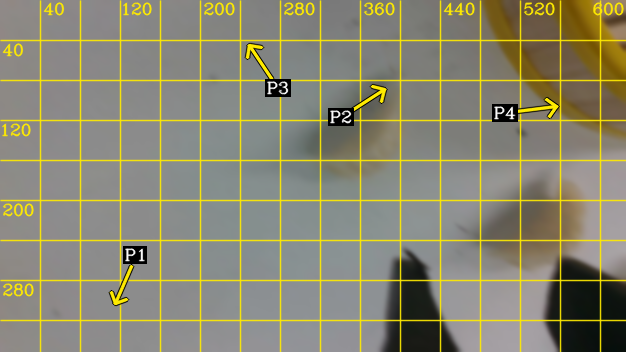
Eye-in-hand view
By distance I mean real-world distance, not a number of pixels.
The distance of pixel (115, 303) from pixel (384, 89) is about 0.182 metres.
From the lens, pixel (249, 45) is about 0.231 metres away.
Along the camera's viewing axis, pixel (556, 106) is 0.233 metres out.
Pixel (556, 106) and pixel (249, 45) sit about 0.164 metres from each other.
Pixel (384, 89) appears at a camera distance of 0.235 metres.
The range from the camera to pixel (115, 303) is 0.235 metres.
